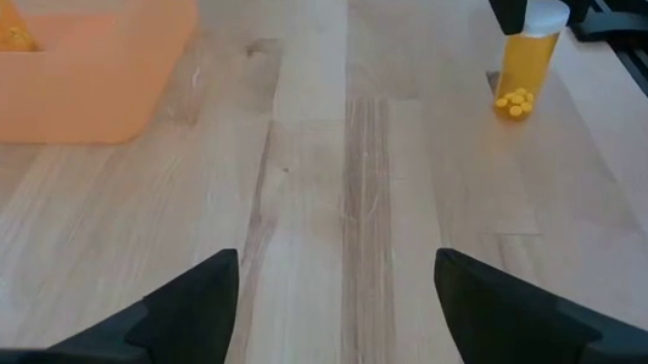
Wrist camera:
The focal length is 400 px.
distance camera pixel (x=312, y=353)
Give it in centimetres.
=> 15.4
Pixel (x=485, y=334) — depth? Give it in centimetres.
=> 8.3
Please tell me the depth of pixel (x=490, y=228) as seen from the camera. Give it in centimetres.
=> 19.2
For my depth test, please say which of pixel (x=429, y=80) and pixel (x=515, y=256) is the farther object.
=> pixel (x=429, y=80)
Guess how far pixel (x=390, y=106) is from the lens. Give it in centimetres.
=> 25.4
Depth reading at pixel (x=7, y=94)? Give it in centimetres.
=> 20.8
